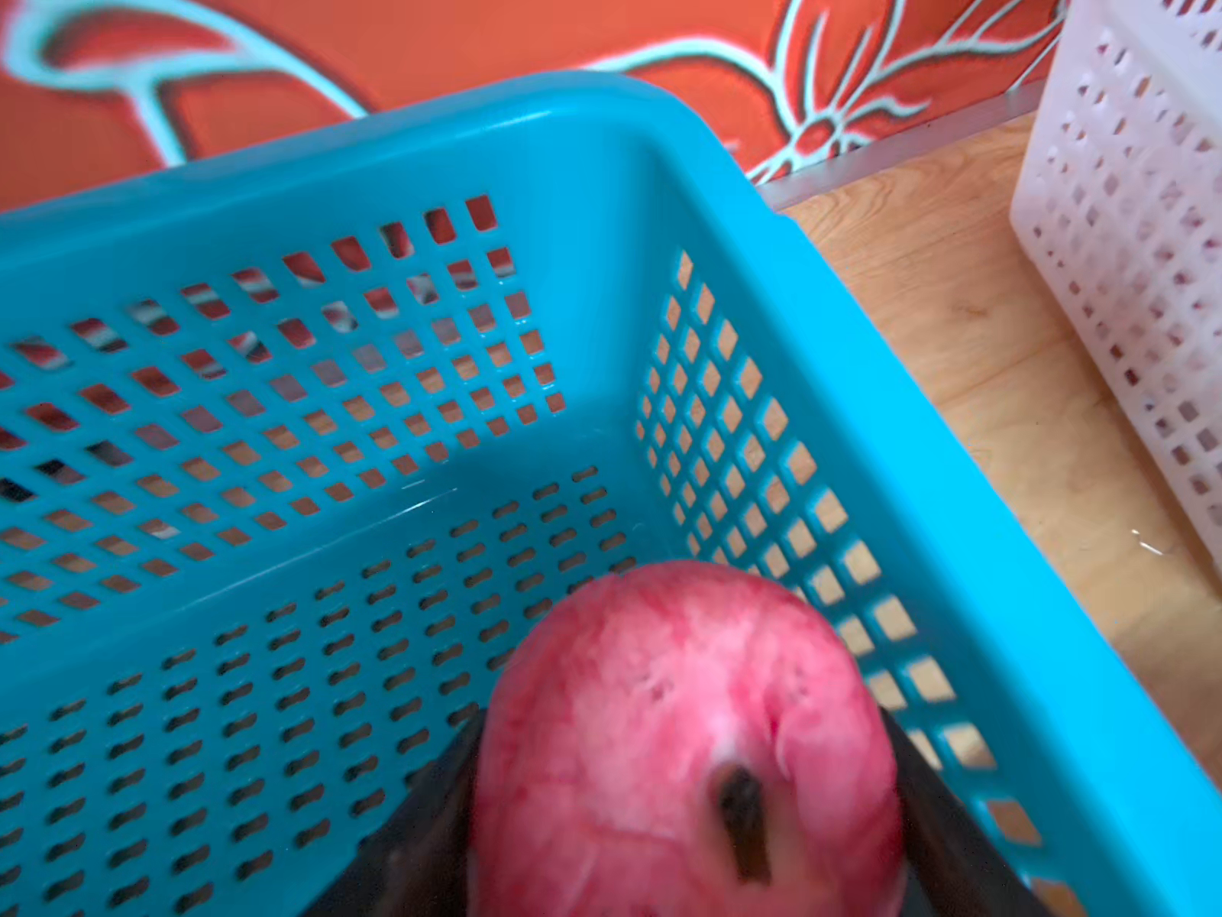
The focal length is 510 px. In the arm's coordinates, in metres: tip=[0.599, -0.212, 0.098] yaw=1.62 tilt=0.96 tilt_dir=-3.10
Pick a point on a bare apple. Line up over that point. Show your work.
Bare apple: at (688, 713)
Where the gripper would land: (684, 734)
Gap right in the image: about -0.001 m
Gap up in the image: about 0.001 m
Image right, in the arm's axes = (cos(yaw), sin(yaw)) = (cos(1.62), sin(1.62)) = (-0.049, 0.999)
Image up, in the arm's axes = (-sin(yaw), cos(yaw)) = (-0.999, -0.049)
Move = gap right * image right + gap up * image up = -0.001 * (-0.049, 0.999) + 0.001 * (-0.999, -0.049) = (-0.001, -0.001) m
New position = tip + move = (0.599, -0.212) + (-0.001, -0.001) = (0.598, -0.213) m
Length of the move = sqrt((-0.001)^2 + (-0.001)^2) = 0.001 m
Lined up already (within 0.02 m)? 0.001 < 0.02, so yes
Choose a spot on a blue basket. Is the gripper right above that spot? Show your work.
Blue basket: at (417, 141)
Where the gripper would land: (684, 734)
Gap right in the image: about -0.060 m
Gap up in the image: about 0.106 m
Image right, in the arm's axes = (cos(yaw), sin(yaw)) = (cos(1.62), sin(1.62)) = (-0.049, 0.999)
Image up, in the arm's axes = (-sin(yaw), cos(yaw)) = (-0.999, -0.049)
Move = gap right * image right + gap up * image up = -0.060 * (-0.049, 0.999) + 0.106 * (-0.999, -0.049) = (-0.103, -0.065) m
New position = tip + move = (0.599, -0.212) + (-0.103, -0.065) = (0.496, -0.277) m
Length of the move = sqrt((-0.103)^2 + (-0.065)^2) = 0.122 m
Lined up (within 0.02 m)? 0.122 >= 0.02, so no
